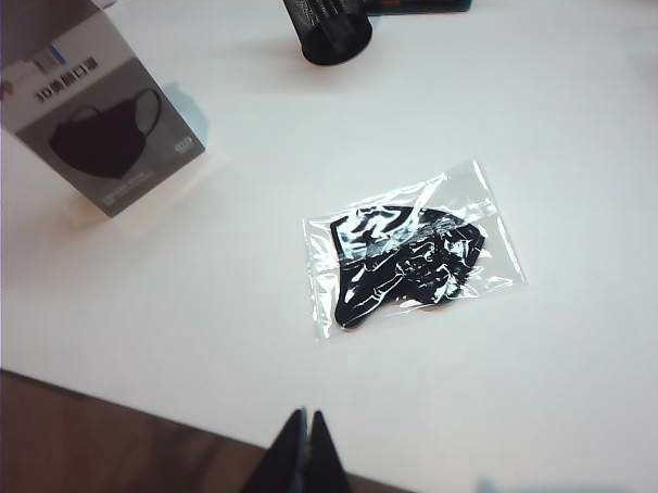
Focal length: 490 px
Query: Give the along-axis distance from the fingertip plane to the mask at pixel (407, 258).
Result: About 0.261 m.
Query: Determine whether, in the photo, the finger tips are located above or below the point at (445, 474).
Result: Above.
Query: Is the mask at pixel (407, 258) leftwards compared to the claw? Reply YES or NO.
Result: NO.
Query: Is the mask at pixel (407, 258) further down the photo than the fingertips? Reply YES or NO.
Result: NO.
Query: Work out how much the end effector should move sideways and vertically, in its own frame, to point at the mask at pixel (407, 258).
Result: Right 0.046 m, then down 0.142 m.
